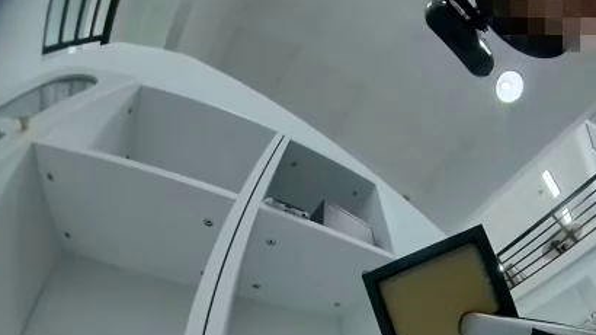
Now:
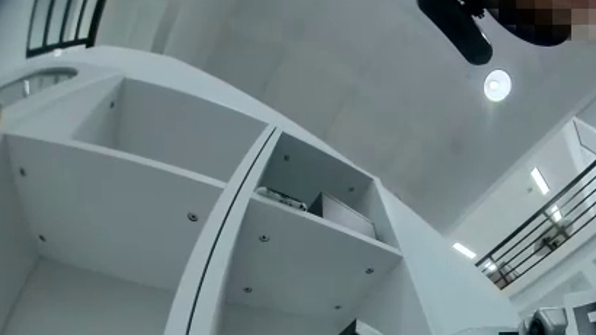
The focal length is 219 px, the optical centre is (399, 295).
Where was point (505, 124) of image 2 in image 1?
[516, 126]
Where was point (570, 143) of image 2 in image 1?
[582, 146]
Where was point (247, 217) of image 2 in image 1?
[256, 224]
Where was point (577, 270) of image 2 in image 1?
[585, 274]
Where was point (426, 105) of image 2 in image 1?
[437, 105]
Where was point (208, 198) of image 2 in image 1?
[222, 208]
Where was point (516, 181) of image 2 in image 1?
[527, 182]
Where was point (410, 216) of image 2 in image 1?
[416, 217]
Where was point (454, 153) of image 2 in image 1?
[464, 154]
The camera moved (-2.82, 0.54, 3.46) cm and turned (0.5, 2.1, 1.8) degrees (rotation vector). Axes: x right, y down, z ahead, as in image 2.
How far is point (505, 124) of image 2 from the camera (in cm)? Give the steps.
Match in image 1: (516, 126)
Lens distortion: too large to triangulate
Depth ≈ 267.9 cm
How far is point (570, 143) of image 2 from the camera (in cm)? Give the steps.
Match in image 1: (582, 146)
Lens distortion: too large to triangulate
Depth ≈ 264.6 cm
